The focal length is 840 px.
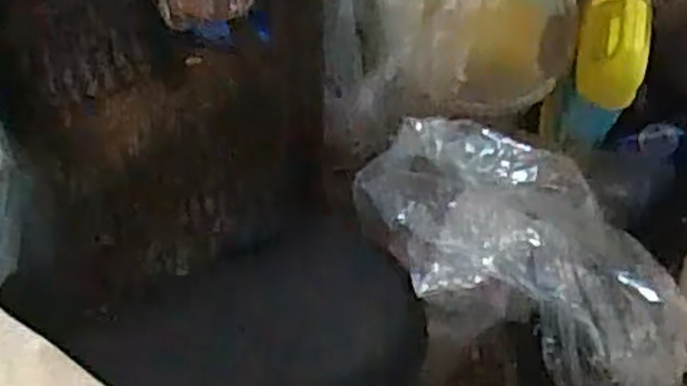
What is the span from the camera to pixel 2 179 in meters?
0.68

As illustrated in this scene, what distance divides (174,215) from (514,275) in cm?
60.8

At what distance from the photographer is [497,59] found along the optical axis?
89.3 cm

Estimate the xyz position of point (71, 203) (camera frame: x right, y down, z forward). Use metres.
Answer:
(-0.309, 0.013, 0.956)

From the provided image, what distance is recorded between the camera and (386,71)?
2.702 feet

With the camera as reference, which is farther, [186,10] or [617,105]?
[617,105]

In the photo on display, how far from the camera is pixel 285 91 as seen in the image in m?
0.93

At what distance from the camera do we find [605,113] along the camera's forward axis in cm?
90.8

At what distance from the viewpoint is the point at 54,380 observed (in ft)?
1.36

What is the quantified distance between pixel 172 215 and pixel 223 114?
0.423ft

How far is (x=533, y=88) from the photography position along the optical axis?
2.905ft

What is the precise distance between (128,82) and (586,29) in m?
0.50

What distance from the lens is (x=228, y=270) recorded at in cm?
95.3

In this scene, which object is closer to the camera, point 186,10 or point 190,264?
point 186,10

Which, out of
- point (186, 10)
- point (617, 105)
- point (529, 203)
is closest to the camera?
point (529, 203)

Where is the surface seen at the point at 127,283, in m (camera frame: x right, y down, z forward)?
(-0.243, 0.101, 0.942)

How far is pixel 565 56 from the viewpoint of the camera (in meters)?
0.89

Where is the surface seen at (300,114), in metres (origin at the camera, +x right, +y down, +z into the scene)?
(-0.047, -0.086, 0.928)

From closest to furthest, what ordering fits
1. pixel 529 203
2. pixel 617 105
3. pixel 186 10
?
pixel 529 203, pixel 186 10, pixel 617 105

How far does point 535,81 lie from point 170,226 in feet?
1.42

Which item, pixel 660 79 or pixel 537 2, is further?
pixel 660 79

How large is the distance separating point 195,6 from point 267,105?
0.622ft

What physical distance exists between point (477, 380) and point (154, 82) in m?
0.48
